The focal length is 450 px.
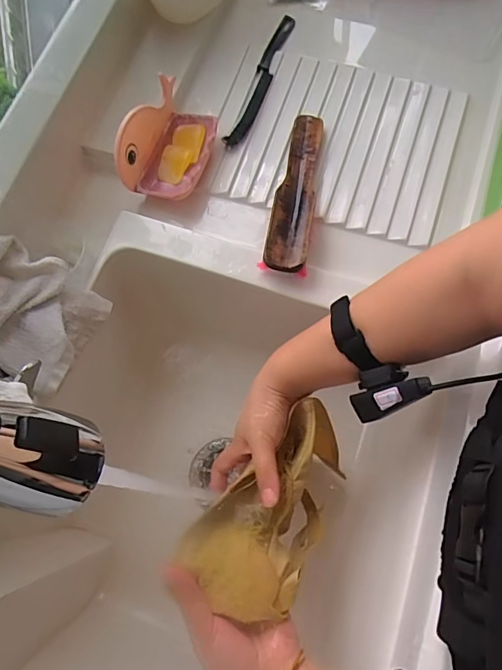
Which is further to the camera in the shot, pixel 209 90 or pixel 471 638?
pixel 209 90

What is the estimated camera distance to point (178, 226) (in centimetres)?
55.2

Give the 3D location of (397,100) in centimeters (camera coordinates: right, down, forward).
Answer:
(20.7, -33.1, 64.0)

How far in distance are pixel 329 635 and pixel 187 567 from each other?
241mm

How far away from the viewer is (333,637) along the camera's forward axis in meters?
0.532

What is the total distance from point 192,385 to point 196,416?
0.170ft

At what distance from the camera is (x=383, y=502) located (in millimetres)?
600

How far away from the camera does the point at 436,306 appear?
1.202 ft

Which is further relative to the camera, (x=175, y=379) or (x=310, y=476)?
(x=175, y=379)

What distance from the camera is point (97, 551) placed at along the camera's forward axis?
63.5cm

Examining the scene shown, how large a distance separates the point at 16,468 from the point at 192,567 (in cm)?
25.6

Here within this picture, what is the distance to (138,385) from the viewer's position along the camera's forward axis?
0.683 metres

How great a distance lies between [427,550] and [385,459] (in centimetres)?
17.4

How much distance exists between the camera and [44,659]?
480 millimetres

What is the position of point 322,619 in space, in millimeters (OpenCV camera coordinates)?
(86, 340, 543)

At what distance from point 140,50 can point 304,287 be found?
0.437 m

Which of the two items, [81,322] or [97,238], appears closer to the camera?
[81,322]

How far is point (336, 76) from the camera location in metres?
0.625

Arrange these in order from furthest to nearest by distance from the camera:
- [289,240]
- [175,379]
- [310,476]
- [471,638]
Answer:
[175,379] → [310,476] → [289,240] → [471,638]

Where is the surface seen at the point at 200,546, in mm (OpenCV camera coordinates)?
(-47, 196, 419)

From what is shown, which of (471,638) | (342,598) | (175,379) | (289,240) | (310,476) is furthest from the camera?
(175,379)

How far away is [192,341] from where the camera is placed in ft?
2.229

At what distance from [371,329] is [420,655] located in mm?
297
